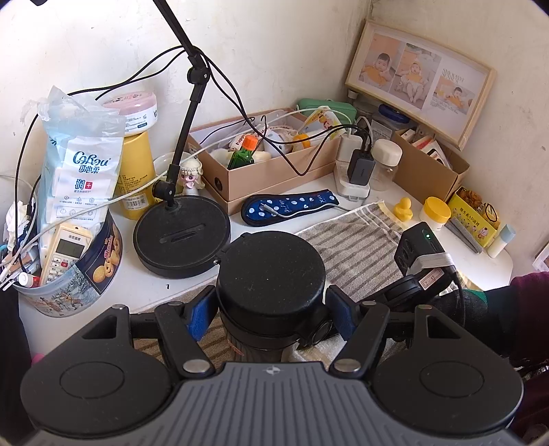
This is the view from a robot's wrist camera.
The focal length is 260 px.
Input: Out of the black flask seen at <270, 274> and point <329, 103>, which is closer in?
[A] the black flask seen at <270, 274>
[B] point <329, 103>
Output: A
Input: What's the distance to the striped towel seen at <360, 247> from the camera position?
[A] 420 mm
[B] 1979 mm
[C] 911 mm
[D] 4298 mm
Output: A
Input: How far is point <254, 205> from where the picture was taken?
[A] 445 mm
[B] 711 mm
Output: A
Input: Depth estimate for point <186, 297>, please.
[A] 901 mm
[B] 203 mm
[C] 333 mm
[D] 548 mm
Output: C
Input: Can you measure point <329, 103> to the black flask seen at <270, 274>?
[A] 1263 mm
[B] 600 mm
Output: B
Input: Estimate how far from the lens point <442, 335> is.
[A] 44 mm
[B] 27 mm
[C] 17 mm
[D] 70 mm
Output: D
